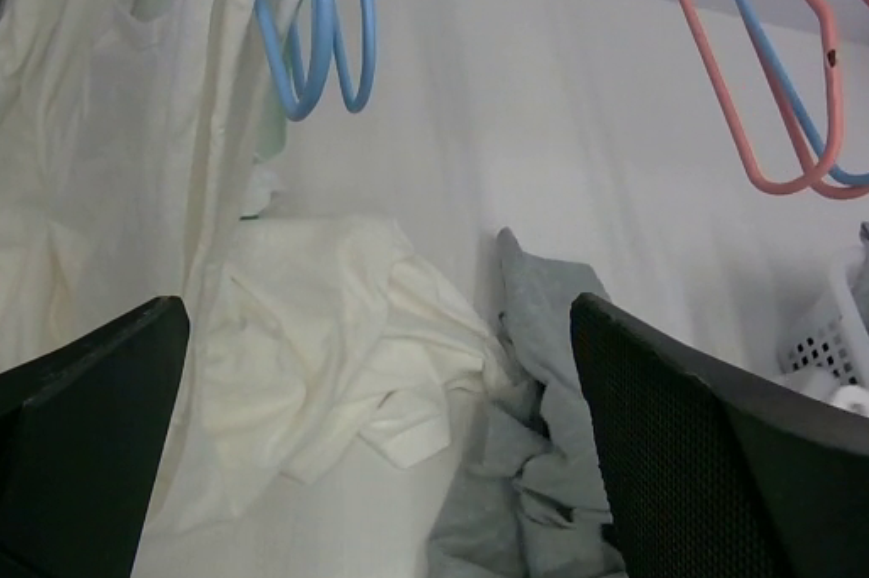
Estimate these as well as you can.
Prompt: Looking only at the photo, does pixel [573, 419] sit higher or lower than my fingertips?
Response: lower

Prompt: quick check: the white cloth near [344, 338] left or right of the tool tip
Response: left

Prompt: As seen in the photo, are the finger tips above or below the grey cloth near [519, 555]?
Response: above

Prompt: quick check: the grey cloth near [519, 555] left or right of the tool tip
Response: right

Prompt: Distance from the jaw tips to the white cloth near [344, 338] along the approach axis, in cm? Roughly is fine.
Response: 13 cm

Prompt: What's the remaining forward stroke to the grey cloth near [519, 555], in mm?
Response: 21 mm

